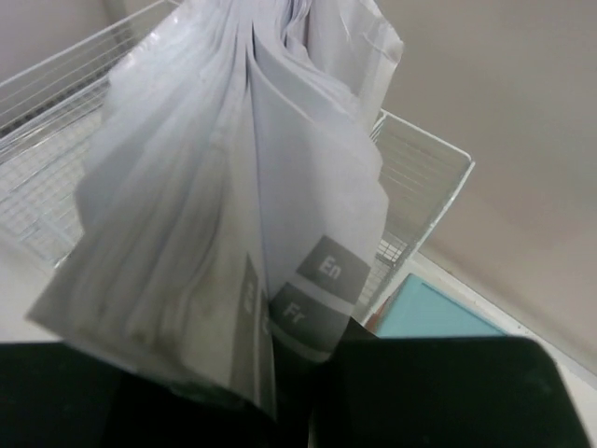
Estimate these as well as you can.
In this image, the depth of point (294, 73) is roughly 8.1 centimetres.
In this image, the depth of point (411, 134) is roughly 39.8 centimetres.
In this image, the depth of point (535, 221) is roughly 41.0 centimetres.
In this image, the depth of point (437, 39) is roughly 34.2 centimetres.
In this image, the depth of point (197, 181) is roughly 6.5 centimetres.
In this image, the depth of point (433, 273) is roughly 57.3 centimetres.
